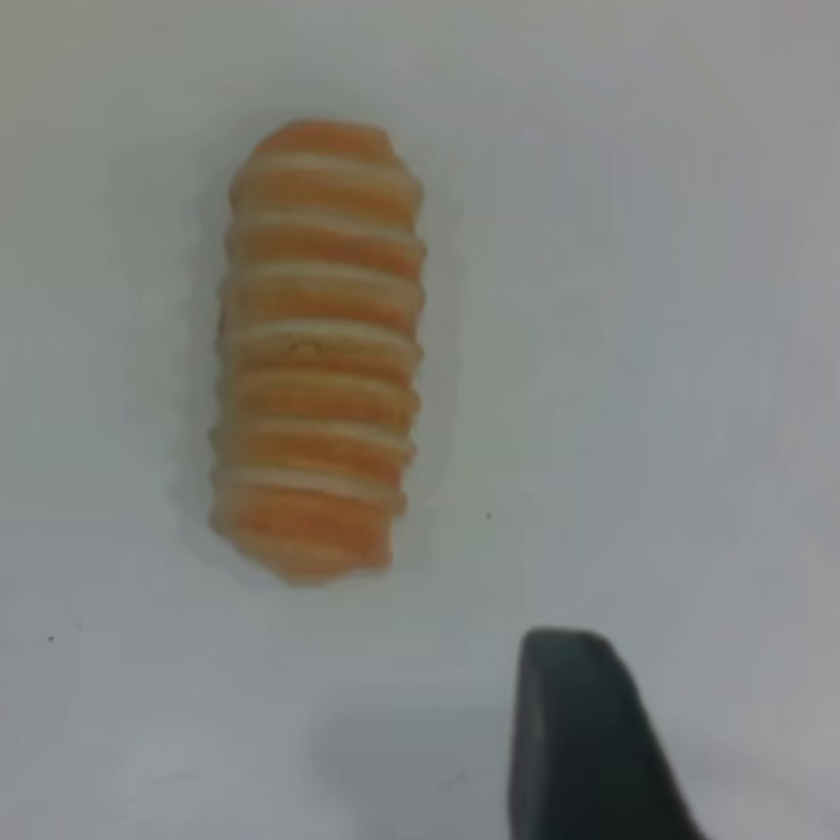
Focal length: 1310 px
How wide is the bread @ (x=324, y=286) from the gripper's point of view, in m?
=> That'd be about 0.062 m.
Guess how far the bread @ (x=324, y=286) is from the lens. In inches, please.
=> Approximately 15.7 in.
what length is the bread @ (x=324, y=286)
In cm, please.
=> About 14.8 cm, I think.
